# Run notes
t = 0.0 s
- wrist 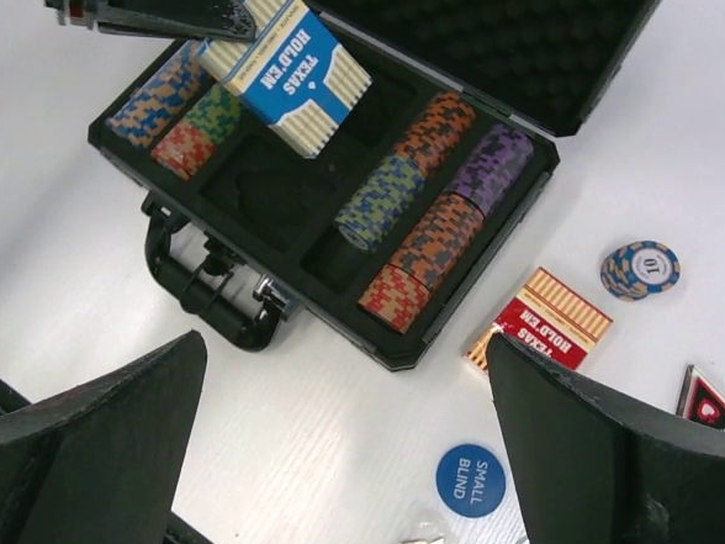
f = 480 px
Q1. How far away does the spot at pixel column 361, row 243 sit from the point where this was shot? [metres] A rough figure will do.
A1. Depth: 0.35 m.

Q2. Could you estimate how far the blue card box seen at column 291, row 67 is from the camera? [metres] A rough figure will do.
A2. Around 0.29 m.

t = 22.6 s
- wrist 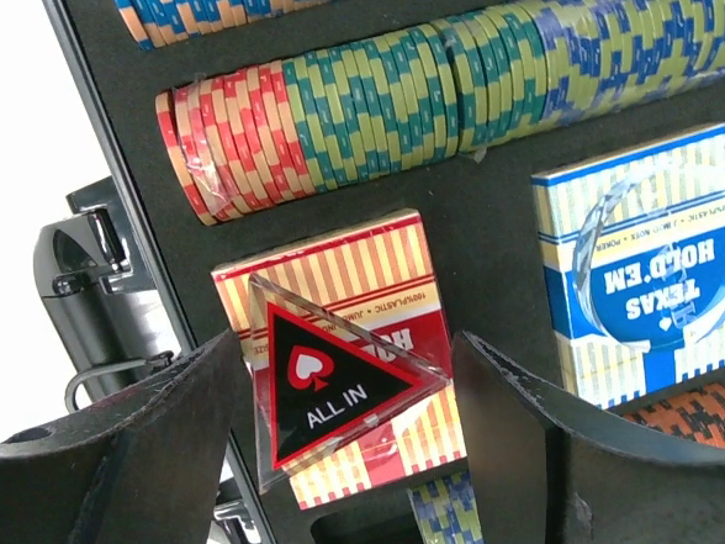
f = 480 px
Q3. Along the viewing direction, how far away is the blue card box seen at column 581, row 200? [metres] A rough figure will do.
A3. The camera is 0.15 m from the blue card box seen at column 581, row 200.

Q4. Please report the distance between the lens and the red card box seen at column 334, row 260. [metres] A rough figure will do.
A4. Estimated at 0.15 m.

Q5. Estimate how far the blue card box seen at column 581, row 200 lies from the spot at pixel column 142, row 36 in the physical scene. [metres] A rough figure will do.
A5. Around 0.14 m.

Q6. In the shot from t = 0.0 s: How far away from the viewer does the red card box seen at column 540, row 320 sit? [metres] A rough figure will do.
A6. Its depth is about 0.35 m.

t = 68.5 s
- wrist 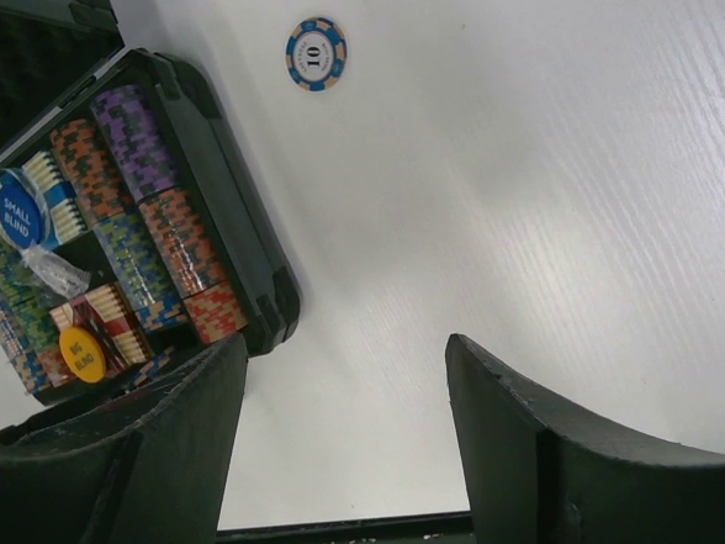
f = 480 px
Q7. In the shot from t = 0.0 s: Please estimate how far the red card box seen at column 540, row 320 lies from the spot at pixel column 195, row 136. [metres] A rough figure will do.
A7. Looks like 0.29 m.

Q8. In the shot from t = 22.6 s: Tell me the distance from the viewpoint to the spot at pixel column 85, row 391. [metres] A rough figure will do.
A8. Roughly 0.19 m from the viewpoint.

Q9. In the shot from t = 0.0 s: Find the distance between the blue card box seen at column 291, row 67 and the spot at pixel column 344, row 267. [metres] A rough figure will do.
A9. About 0.14 m, straight-line.

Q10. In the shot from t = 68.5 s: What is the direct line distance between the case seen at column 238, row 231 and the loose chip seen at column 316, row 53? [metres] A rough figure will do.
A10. Close to 0.12 m.

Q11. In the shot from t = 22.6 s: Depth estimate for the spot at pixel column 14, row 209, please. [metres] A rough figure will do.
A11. That's 0.18 m.

